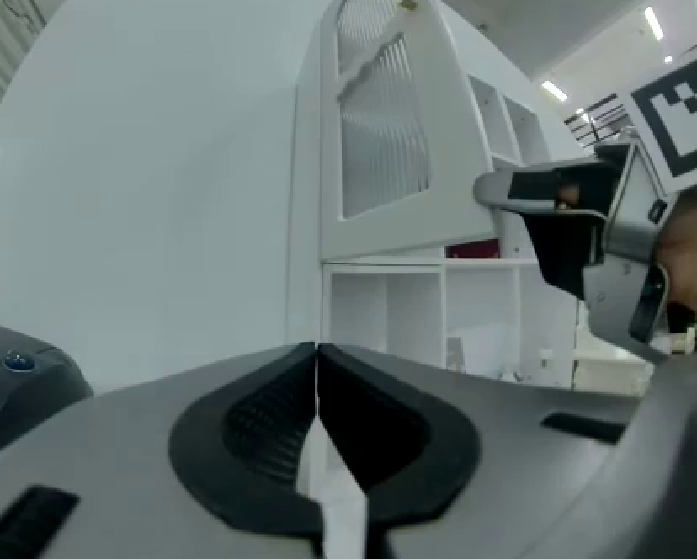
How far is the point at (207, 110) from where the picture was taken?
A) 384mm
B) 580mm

B)

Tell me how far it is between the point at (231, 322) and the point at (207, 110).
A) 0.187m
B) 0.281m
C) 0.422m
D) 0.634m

D)

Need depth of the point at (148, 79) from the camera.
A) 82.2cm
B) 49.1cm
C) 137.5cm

B)

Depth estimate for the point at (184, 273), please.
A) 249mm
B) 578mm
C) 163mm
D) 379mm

B)

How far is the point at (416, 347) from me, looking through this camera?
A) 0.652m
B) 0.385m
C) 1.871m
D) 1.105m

A)

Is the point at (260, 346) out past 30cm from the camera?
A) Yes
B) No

A)

